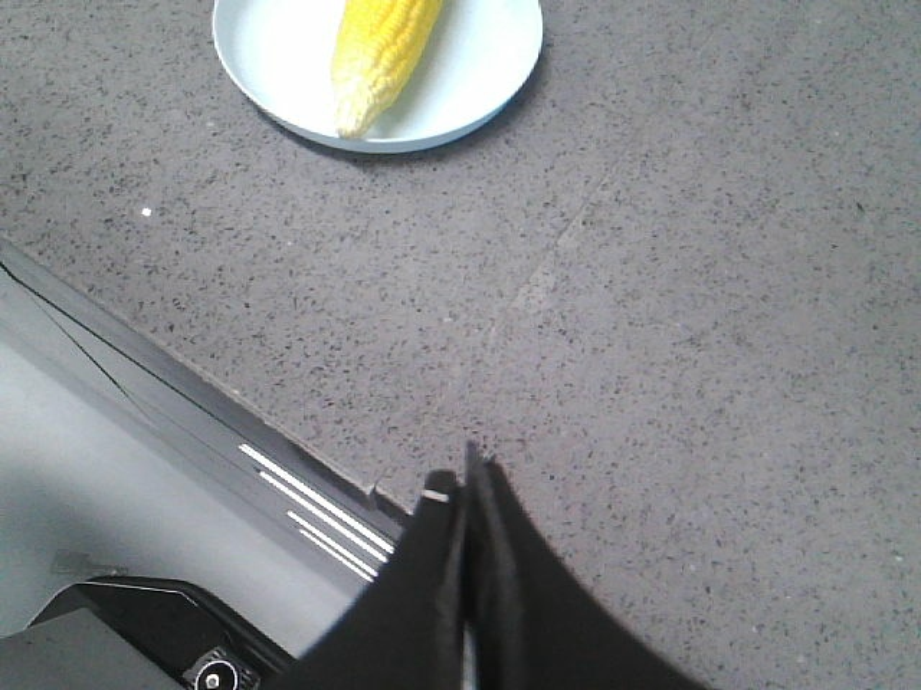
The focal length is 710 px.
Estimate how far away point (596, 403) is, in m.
0.33
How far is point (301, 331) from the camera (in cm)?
33.1
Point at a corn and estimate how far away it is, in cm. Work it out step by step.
Pixel: (382, 39)
Opposite edges: (334, 53), (410, 73)
Size in the image = √((410 - 334)² + (73 - 53)²) = 79 px
Real size ≈ 3.9 cm
Distance = focal length · real size / size in the image = 710 · 3.9 / 79 = 35.1 cm
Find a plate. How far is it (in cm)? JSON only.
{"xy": [274, 43], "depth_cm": 40.9}
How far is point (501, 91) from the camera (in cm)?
39.3
